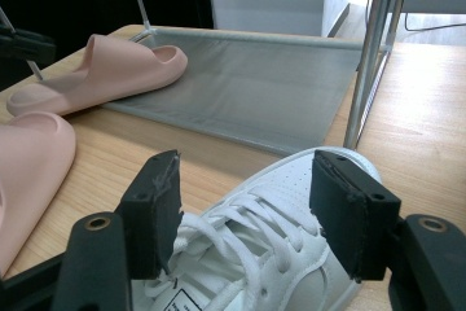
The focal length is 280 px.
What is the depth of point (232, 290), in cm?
10.5
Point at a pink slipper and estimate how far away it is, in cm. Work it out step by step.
Position in the image: (124, 69)
Edges: (16, 92), (176, 47)
Span in the image = sqrt((176 - 16)**2 + (92 - 47)**2) = 166 px
Actual span ~ 23.6 cm
Distance from the camera = focal length * actual span / span in the image = 280 * 23.6 / 166 = 39.8 cm
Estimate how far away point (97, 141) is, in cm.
35.4
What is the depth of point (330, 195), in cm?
8.6
